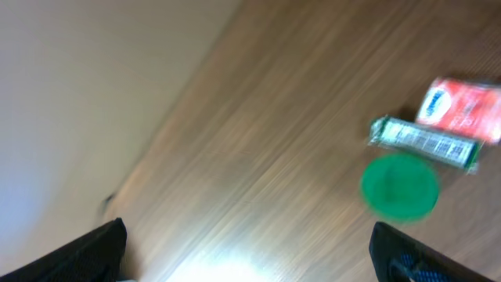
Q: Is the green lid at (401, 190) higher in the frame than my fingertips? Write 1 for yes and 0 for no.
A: 1.
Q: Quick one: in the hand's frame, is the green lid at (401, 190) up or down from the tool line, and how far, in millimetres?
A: In the end effector's frame, the vertical correction needed to align with the green lid at (401, 190) is 102 mm down.
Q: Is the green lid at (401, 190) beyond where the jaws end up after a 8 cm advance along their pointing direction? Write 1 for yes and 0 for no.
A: 1
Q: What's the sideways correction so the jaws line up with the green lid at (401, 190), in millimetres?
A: For the green lid at (401, 190): 175 mm to the right.
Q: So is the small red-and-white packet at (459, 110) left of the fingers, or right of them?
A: For the small red-and-white packet at (459, 110), it's right.
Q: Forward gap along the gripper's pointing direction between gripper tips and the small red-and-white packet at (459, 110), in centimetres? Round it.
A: The small red-and-white packet at (459, 110) is 19 cm ahead.
